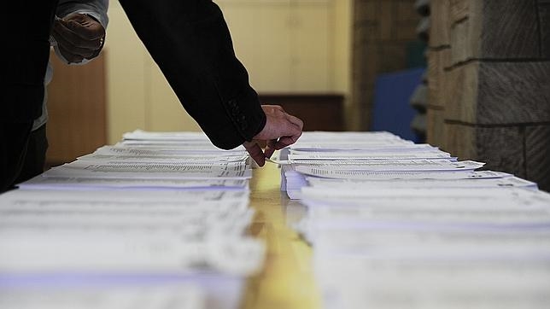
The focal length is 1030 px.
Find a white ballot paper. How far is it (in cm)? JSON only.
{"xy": [422, 183], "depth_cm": 130.9}
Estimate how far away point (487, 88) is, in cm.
192.0
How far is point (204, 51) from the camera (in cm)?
130.5
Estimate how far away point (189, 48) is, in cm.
129.8
